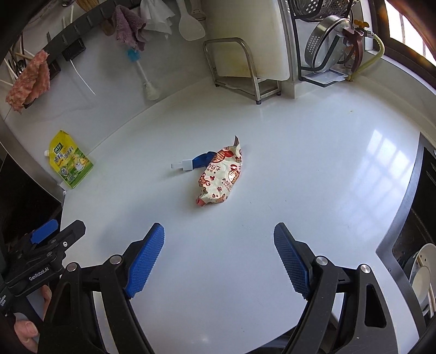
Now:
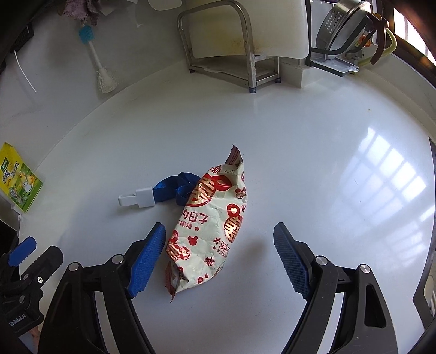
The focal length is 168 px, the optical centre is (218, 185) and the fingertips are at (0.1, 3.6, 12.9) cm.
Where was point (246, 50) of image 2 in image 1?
[251, 75]
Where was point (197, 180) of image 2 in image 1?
[216, 152]
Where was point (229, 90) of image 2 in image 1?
[242, 102]
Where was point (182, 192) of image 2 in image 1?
[208, 160]
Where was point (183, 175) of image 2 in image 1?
[210, 153]
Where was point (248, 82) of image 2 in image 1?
[255, 96]
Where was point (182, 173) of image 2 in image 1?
[209, 152]
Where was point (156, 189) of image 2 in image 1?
[194, 160]
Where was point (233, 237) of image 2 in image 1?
[233, 180]
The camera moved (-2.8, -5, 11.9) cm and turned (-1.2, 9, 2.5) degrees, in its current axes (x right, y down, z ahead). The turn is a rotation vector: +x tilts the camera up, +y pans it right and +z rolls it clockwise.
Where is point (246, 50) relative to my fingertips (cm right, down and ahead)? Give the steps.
In image 1: (251, 75)
Lens distortion: significant, but it mostly cancels in the depth
With the camera's turn undone = (251, 75) rotated by (1.2, -9, -2.5) degrees = (220, 71)
Parallax in x = 220 - 246 = -26 px
Pixels from centre = 220 - 218 = 2 px
Depth = (focal length × move right - pixels from centre × move ahead) / parallax = (168 × (-2.8) - 2 × 11.9) / (-26) = (-470.4 - 23.8) / (-26) = -494.2 / (-26) = 19.0 cm
Right of the camera ≈ 4.2 cm
Down from the camera ≈ -20.5 cm
From the fingertips = (right, down, depth) - fingertips = (4.2, -20.5, 19.0) - (0.1, 3.6, 12.9) = (4.1, -24.1, 6.1) cm
If I closed now, would that point be between the fingertips? no
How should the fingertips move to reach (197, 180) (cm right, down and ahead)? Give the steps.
In image 1: (216, 152)
Lens distortion: too large to triangulate
Estimated depth ≈ 14.5 cm
Right of the camera = (x - centre x) × depth / focal length = (197 - 218) × 14.5 / 168 = -1.8 cm
Down from the camera = (y - centre y) × depth / focal length = (180 - 185) × 14.5 / 168 = -0.4 cm
From the fingertips = (right, down, depth) - fingertips = (-1.8, -0.4, 14.5) - (0.1, 3.6, 12.9) = (-1.9, -4.0, 1.6) cm
If I closed now, would that point be between the fingertips? no
